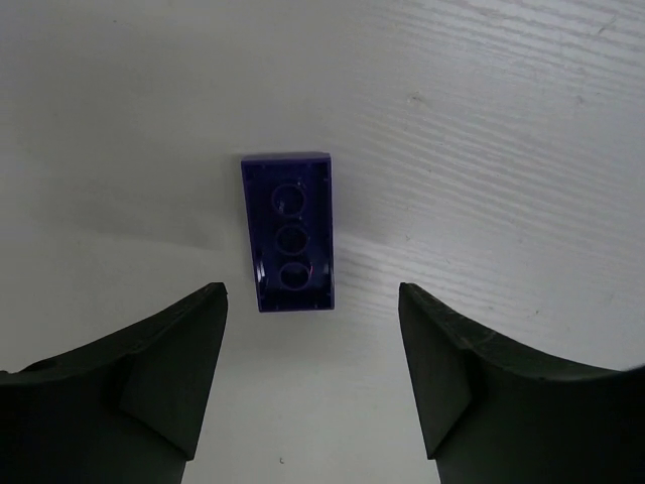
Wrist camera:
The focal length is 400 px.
Which side of the fingers is the dark blue lego @ (x=289, y=232) on, and how far over? (Unit: cm)
Left by 0.8 cm

Depth reading at the dark blue lego @ (x=289, y=232)? (Unit: cm)
15.0 cm

